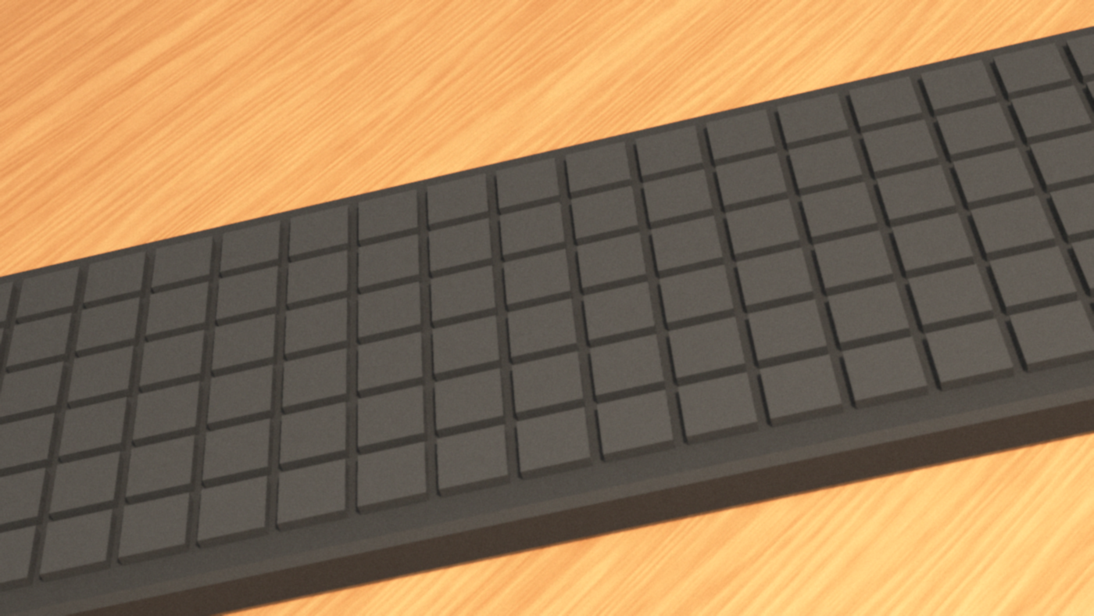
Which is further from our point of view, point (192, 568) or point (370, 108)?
point (370, 108)

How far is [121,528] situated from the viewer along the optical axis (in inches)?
18.32

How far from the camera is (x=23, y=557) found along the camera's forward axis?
18.15 inches

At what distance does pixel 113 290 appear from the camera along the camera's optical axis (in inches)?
20.78

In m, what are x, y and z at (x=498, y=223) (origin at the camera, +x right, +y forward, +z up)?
(-0.013, 0.516, 0.022)

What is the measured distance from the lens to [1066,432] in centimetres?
43.5

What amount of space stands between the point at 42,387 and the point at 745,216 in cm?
18.3

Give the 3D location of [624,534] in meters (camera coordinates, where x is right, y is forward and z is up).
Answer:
(0.018, 0.447, -0.051)

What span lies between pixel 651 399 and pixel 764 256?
5.2cm

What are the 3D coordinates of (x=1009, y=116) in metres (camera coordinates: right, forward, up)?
(0.117, 0.500, 0.048)

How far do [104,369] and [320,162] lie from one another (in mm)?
104

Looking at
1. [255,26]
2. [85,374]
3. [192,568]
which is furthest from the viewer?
[255,26]

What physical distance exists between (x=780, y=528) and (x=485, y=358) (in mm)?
84

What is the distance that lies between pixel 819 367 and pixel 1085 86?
11.6 centimetres

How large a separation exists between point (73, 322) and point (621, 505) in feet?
0.558

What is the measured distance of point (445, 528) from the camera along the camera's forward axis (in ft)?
1.452

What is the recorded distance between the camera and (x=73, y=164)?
1.992 feet

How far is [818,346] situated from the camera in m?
0.452

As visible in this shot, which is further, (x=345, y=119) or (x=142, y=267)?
(x=345, y=119)

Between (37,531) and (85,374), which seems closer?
(37,531)

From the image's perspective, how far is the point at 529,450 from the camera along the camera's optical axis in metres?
0.449

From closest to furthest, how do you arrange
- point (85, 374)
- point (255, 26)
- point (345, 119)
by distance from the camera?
point (85, 374)
point (345, 119)
point (255, 26)

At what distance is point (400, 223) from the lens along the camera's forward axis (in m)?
0.520
